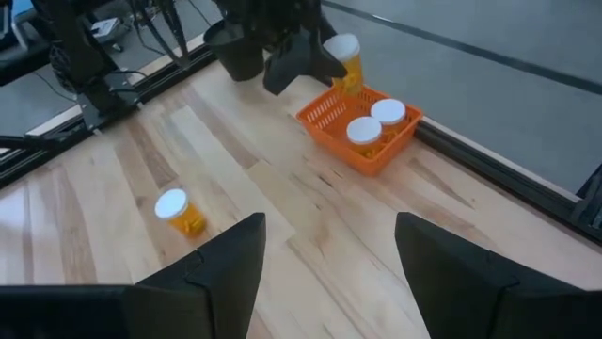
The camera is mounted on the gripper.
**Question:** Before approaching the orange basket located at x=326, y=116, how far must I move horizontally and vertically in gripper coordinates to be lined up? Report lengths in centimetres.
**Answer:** 2.9 cm to the right and 3.5 cm down

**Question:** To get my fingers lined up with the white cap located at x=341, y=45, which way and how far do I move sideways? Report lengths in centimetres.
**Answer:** 3.6 cm to the right

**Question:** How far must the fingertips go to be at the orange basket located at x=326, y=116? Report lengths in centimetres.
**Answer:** 40.5 cm

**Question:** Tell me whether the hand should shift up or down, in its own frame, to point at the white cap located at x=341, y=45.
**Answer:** up

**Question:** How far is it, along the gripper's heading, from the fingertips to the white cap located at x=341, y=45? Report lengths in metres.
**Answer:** 0.294 m

